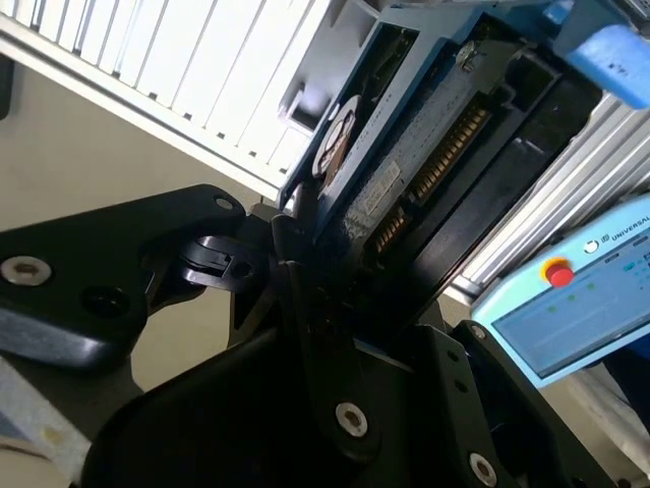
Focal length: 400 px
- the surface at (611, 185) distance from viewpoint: 49.0 centimeters.
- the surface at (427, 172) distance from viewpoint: 9.5 centimeters.
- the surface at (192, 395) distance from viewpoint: 6.2 centimeters.
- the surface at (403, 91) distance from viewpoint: 11.2 centimeters.
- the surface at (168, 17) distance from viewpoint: 39.4 centimeters.
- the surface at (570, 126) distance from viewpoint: 7.9 centimeters.
